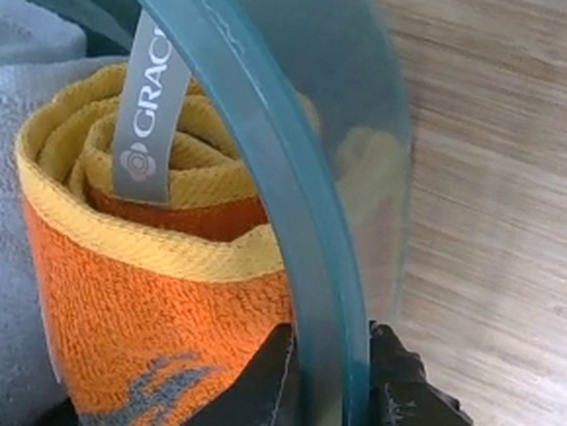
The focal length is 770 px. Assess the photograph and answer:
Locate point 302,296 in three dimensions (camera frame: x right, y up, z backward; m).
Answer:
(0.003, -0.012, -0.108)

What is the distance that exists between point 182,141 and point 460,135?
7.0 centimetres

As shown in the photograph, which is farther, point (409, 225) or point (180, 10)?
point (409, 225)

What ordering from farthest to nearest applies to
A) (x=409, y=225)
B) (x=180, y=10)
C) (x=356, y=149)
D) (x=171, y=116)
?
1. (x=409, y=225)
2. (x=356, y=149)
3. (x=171, y=116)
4. (x=180, y=10)

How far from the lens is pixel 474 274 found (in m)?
0.197

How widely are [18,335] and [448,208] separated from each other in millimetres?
114

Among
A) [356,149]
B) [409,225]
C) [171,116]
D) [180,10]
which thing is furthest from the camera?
[409,225]

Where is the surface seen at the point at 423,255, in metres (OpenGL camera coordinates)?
(0.038, -0.011, -0.202)

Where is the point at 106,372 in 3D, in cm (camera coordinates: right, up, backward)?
(-3.8, -3.4, -16.6)

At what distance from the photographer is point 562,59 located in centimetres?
15.5

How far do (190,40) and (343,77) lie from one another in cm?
6.9

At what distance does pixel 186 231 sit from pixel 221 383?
0.034 metres

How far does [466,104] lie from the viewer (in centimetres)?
17.2

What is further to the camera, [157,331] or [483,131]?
[483,131]

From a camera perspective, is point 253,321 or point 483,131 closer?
point 253,321

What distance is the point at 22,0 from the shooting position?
206 millimetres

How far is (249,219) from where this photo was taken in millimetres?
139

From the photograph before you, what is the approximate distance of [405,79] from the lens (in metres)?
0.177

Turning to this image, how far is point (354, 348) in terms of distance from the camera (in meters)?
0.111

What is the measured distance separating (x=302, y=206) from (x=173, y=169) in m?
0.045

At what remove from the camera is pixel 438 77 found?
172 mm

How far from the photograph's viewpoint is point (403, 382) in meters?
0.104
